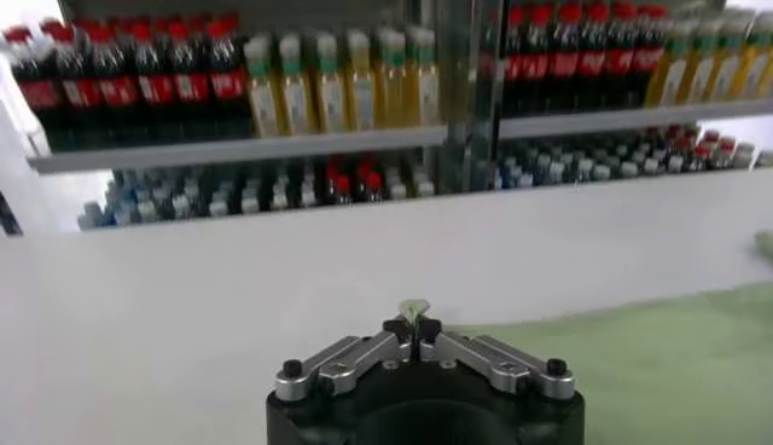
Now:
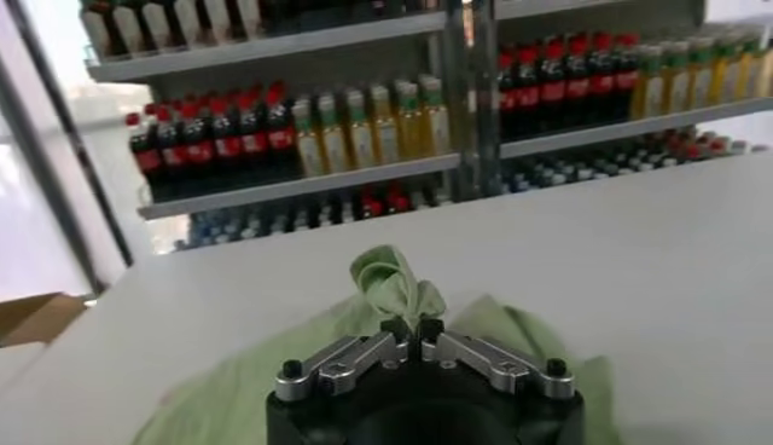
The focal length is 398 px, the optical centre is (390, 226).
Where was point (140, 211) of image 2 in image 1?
[32, 161]
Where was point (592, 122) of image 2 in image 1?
[601, 106]
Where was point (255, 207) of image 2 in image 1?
[194, 169]
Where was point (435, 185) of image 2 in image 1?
[414, 161]
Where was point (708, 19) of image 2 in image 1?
[730, 4]
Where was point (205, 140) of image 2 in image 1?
[125, 77]
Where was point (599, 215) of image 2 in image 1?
[670, 235]
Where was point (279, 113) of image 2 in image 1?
[228, 52]
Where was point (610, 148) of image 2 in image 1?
[611, 137]
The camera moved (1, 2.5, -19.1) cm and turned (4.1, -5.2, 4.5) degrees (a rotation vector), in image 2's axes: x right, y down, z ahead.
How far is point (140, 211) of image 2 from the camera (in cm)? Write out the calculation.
Same point in image 1: (32, 161)
Lens distortion: small
Without the rotation = (32, 161) rotated by (-4.1, 5.2, -4.5) degrees = (92, 218)
Shift in x = 92 - 140 = -48 px
Pixels from centre = 92 - 390 = -298 px
Depth = (focal length · move right - pixels from centre · move ahead) / shift = (398 · 1 - (-298) · (-19.1)) / (-48) = (398 - 5691.8) / (-48) = -5293.8 / (-48) = 110.3 cm
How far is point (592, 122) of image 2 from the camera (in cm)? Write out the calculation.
Same point in image 1: (601, 106)
Lens distortion: small
Without the rotation = (601, 106) rotated by (-4.1, 5.2, -4.5) degrees = (635, 113)
Shift in x = 635 - 592 = 43 px
Pixels from centre = 635 - 390 = 245 px
Depth = (focal length · move right - pixels from centre · move ahead) / shift = (398 · 1 - 245 · (-19.1)) / 43 = (398 - (-4679.5)) / 43 = 5077.5 / 43 = 118.1 cm
